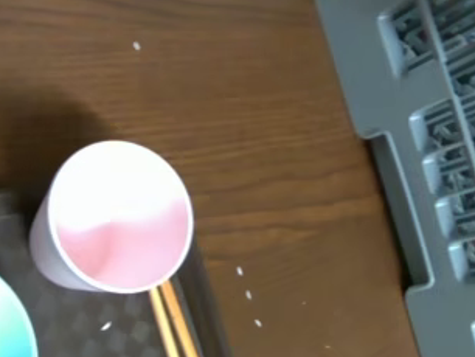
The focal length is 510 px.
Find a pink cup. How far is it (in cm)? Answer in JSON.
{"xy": [110, 230], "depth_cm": 32.2}
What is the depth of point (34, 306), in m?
0.299
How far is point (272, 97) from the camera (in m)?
0.443
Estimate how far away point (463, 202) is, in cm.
42.8
